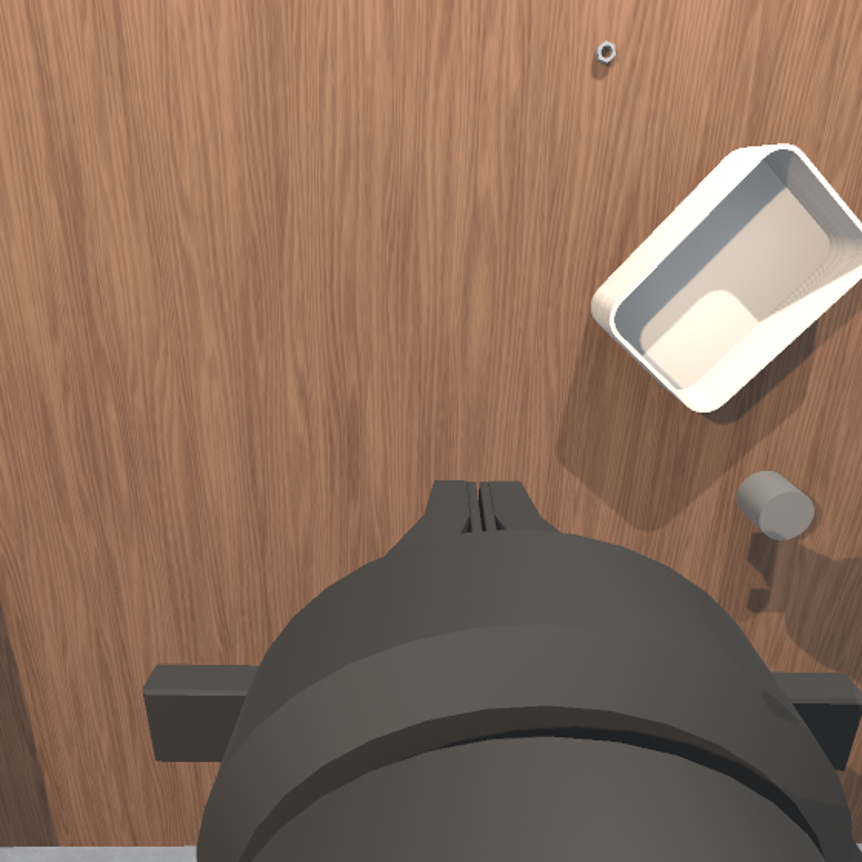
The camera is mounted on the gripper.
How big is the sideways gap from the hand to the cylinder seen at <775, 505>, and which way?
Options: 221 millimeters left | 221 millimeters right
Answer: 221 millimeters right
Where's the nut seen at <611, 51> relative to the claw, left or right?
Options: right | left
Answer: right
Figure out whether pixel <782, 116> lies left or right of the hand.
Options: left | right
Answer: right
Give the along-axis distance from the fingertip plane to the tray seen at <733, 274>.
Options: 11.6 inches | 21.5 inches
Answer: 11.6 inches
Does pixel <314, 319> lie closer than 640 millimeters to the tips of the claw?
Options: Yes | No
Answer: Yes
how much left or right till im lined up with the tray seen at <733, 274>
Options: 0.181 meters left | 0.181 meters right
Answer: 0.181 meters right
